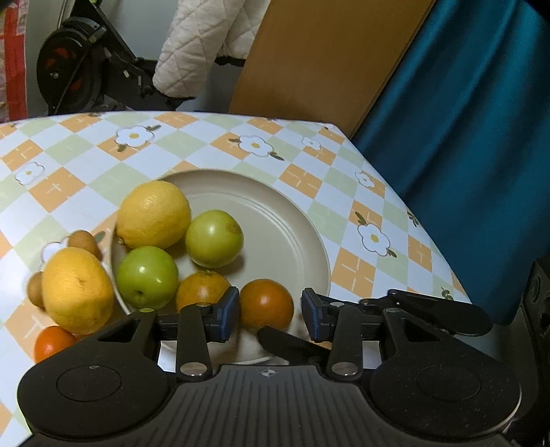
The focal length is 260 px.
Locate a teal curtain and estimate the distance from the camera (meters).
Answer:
(463, 120), 0.386 meters

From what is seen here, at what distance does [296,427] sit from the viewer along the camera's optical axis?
41 mm

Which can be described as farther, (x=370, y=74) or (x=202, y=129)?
(x=370, y=74)

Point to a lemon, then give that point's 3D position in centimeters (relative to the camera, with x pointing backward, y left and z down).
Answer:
[153,213], at (-17.9, 8.6, -1.5)

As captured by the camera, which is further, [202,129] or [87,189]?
[202,129]

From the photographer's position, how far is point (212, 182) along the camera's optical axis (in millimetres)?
268

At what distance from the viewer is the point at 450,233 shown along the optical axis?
0.440 metres

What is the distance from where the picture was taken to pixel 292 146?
41.5 cm

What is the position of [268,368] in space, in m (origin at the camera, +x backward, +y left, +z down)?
(-0.062, 0.000, 0.036)

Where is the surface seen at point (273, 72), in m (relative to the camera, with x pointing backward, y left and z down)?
(-0.502, -0.012, -0.364)

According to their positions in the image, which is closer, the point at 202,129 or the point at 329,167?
the point at 202,129

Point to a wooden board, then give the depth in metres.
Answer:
[326,58], 0.461 metres

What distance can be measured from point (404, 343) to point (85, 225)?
10.20 inches

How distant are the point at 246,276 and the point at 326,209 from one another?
0.161m

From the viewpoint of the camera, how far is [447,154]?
439mm

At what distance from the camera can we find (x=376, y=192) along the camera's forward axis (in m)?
0.423

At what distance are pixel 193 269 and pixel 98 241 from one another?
0.313 ft

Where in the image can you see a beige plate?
[309,241]

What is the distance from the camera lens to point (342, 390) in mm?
52

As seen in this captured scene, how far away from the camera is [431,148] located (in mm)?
466

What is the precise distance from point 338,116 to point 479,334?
1.892ft
